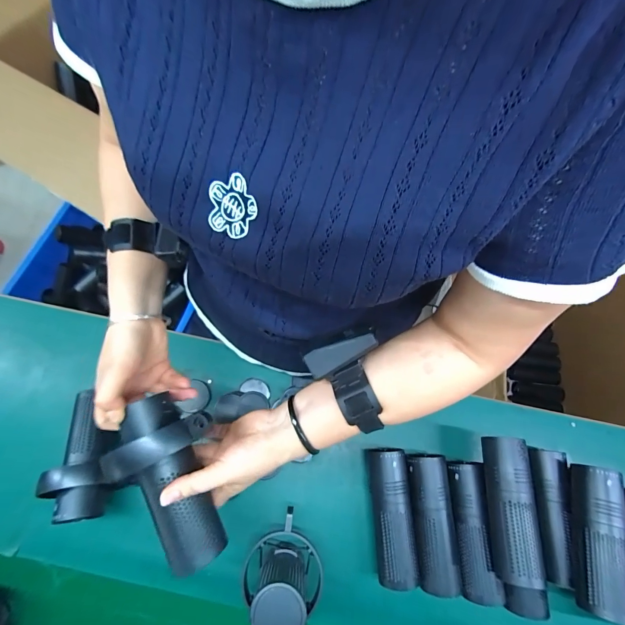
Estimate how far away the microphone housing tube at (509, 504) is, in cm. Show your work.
Edge pixels: (502, 436), (521, 587)
Physical size: about 19.9 cm
Apparent size = sqrt((521 - 502)^2 + (587 - 436)^2) = 152 px
Focal length: about 330 px
Depth = focal length * physical size / apparent size = 330 * 19.9 / 152 = 43.2 cm
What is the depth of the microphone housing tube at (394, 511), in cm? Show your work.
Edge pixels: (384, 448), (400, 591)
Physical size: about 20.3 cm
Apparent size = sqrt((400 - 384)^2 + (591 - 448)^2) = 144 px
Depth = focal length * physical size / apparent size = 330 * 20.3 / 144 = 46.5 cm
